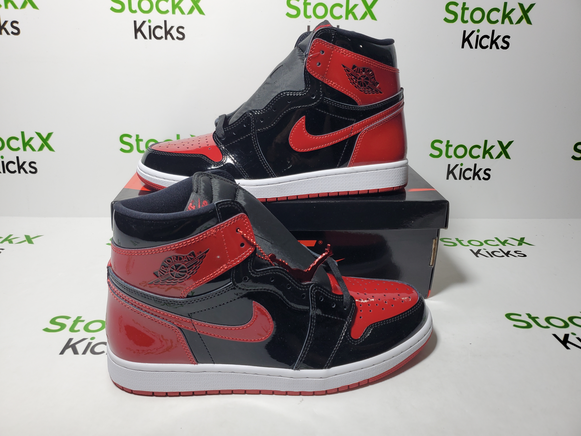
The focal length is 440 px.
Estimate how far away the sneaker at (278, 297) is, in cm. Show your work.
Edge pixels: (107, 313), (430, 313)
Actual size across the line of sight ≈ 28.5 cm
Size in the image = 430 - 107 = 323 px
Depth = focal length * actual size / size in the image = 440 * 28.5 / 323 = 38.8 cm
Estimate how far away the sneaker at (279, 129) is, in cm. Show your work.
Edge pixels: (137, 163), (406, 144)
Actual size across the line of sight ≈ 28.5 cm
Size in the image = sqrt((406 - 137)^2 + (163 - 144)^2) = 270 px
Depth = focal length * actual size / size in the image = 440 * 28.5 / 270 = 46.4 cm
